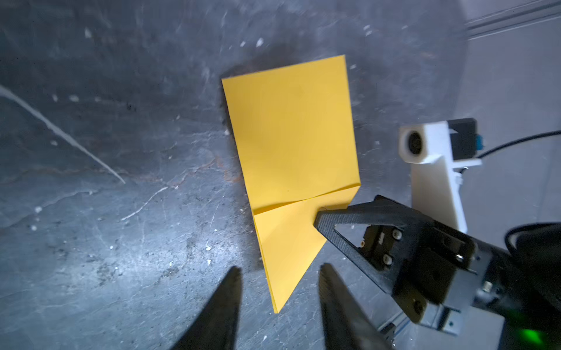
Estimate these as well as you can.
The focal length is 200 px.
the paper located at 289,105 lateral position vs fingertips: Right 1.0 cm
the paper located at 289,105 offset from the fingertips along pointing direction: 9.8 cm
